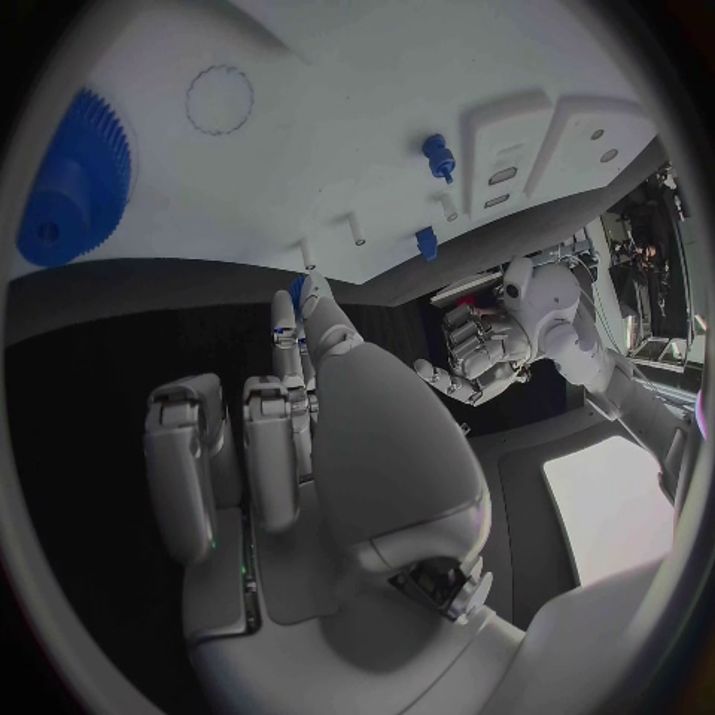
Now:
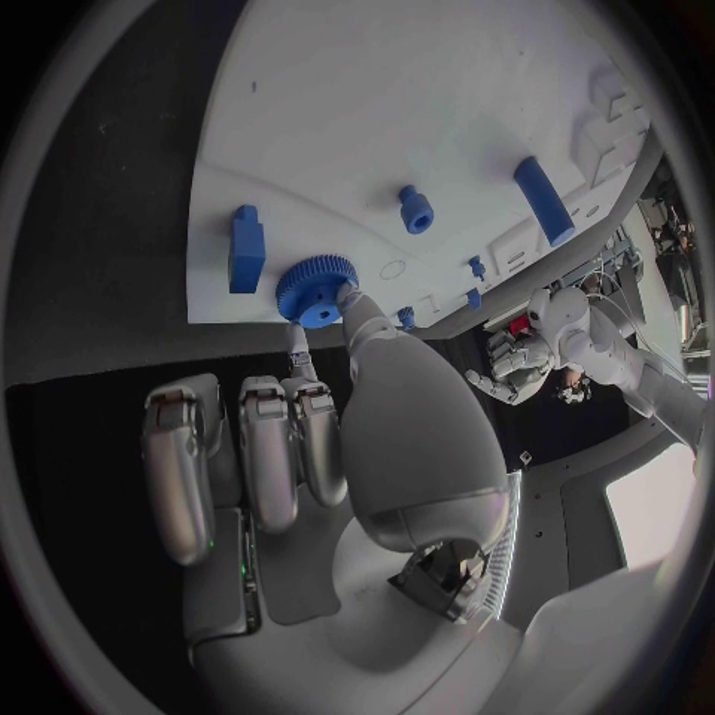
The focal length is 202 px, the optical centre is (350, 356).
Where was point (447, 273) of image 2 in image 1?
[379, 161]
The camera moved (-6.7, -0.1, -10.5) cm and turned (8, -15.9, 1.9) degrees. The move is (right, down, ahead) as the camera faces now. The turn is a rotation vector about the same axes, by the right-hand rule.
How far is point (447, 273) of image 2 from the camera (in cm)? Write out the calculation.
Match in image 1: (379, 161)
Lens distortion: too large to triangulate
Estimated depth ≈ 20.0 cm
